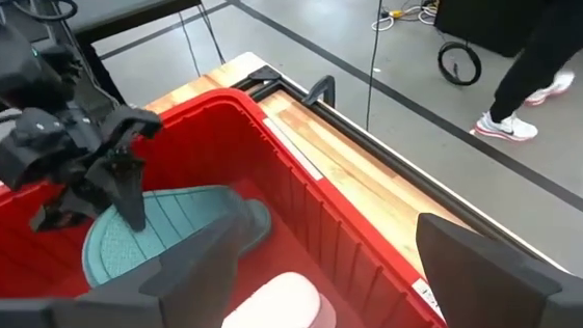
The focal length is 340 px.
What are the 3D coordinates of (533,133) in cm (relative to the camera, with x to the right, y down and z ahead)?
(124.6, -15.7, 166.8)

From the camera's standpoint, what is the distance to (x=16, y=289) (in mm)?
470

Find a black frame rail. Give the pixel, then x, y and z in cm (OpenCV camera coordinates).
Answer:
(388, 156), at (18.9, -1.5, 64.8)

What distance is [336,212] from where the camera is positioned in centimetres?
37.0

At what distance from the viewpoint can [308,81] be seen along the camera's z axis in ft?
7.024

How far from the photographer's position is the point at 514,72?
145.1 cm

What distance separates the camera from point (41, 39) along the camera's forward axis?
34.7 cm

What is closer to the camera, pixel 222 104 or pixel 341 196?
pixel 341 196

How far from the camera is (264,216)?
21.39 inches

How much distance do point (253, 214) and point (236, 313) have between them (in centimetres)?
16.5

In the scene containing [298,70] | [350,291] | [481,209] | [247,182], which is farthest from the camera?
[298,70]

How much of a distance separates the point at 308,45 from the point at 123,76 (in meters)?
1.307

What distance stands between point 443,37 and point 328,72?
89.7cm

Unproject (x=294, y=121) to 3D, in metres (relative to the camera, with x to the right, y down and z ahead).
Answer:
(0.008, -0.092, 0.736)

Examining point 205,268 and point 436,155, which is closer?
point 205,268

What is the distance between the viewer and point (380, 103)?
1.973 metres

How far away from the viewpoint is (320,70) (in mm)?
2209

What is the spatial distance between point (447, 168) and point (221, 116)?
1428 millimetres
